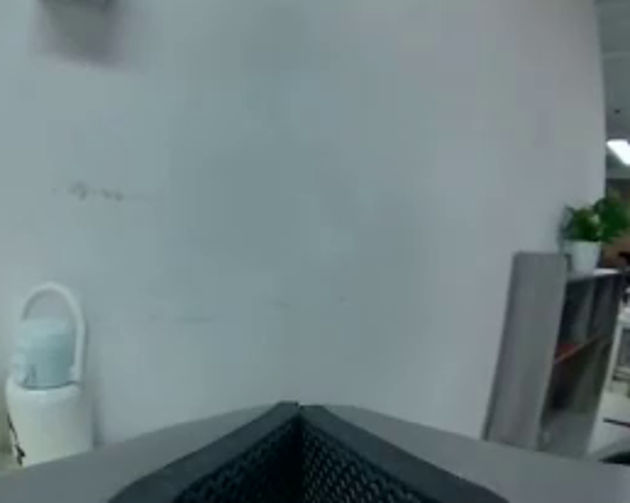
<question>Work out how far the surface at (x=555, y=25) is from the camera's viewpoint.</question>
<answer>Roughly 104.5 centimetres.</answer>
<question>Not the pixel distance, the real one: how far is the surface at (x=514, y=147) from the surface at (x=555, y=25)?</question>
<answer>Close to 63.7 centimetres.</answer>
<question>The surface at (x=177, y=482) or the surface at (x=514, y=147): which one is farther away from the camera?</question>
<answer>The surface at (x=514, y=147).</answer>
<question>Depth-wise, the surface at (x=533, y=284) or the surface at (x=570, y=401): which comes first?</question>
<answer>The surface at (x=533, y=284) is nearer the lens.</answer>
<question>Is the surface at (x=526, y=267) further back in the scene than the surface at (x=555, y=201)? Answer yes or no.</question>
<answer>No.</answer>
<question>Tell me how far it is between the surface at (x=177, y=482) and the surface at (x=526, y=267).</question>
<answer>I get 103.0 centimetres.</answer>
